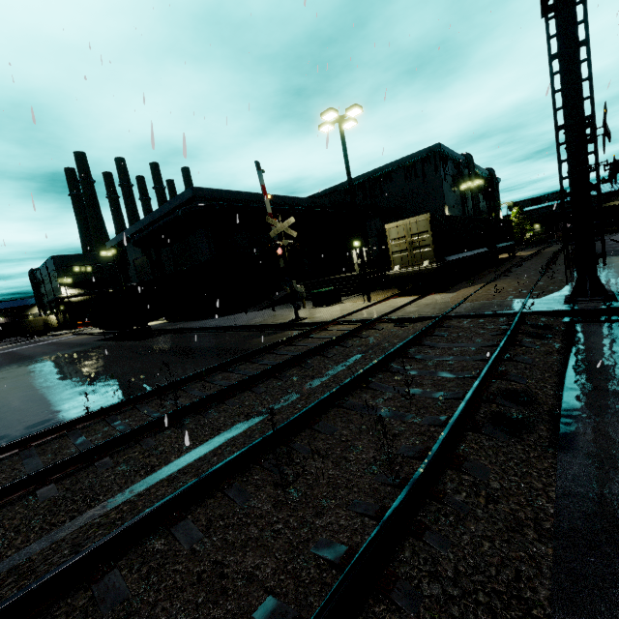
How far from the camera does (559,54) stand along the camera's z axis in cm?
813

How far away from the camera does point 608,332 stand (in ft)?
22.0

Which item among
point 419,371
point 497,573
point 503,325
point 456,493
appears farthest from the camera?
point 503,325

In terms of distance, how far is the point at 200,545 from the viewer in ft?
9.48

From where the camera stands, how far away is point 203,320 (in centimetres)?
2556

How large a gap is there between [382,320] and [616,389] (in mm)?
7441

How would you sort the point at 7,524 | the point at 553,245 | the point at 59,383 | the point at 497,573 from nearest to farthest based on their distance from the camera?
the point at 497,573
the point at 7,524
the point at 59,383
the point at 553,245

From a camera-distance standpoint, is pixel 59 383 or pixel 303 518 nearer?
pixel 303 518

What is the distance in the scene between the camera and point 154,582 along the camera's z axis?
8.48 ft

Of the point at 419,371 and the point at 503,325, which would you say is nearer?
the point at 419,371

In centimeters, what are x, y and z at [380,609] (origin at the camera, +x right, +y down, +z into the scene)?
(47, 200, 206)

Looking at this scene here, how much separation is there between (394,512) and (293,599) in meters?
0.97

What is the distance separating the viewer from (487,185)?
62.7 metres

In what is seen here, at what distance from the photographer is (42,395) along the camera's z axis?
10.6 metres

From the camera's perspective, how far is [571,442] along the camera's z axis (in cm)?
350

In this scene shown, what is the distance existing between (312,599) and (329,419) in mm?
2709

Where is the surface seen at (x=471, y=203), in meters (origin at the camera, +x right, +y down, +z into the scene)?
(27.92, -18.25, 53.34)

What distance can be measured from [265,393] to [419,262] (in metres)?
13.1

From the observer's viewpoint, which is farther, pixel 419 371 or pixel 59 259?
pixel 59 259

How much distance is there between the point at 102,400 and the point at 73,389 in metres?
3.15

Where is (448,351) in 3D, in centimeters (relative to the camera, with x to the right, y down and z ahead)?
(317, 96, 708)

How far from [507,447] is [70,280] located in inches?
3021

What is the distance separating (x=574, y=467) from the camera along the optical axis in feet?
10.3
